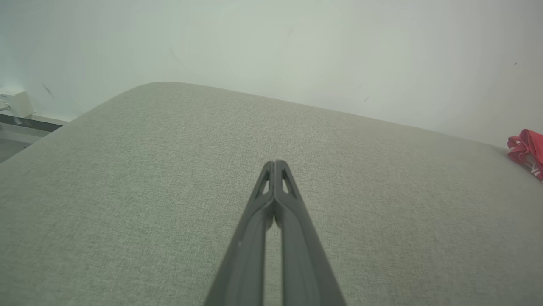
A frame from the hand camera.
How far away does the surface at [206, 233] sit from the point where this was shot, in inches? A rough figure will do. 7
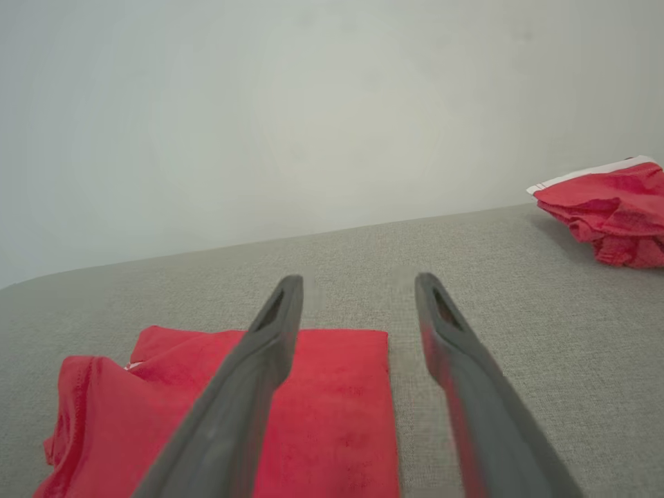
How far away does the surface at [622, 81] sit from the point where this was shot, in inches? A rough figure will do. 19
